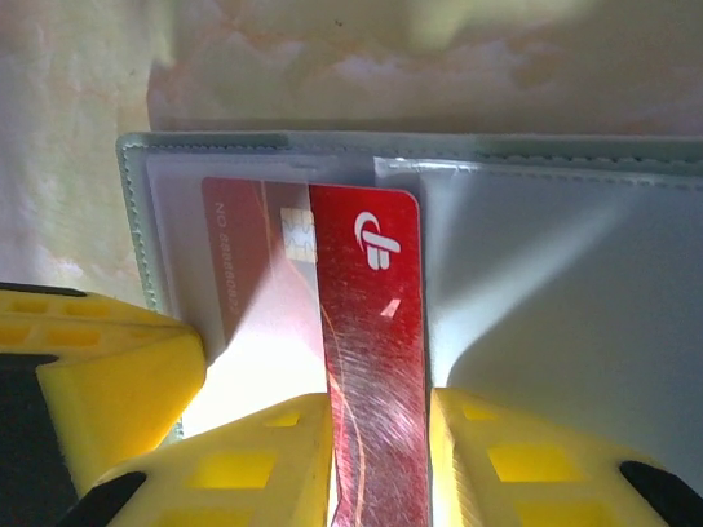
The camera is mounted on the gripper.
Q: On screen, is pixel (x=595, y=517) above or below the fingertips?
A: Below
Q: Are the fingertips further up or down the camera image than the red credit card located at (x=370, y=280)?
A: Down
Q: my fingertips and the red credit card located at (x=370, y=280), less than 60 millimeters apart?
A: Yes
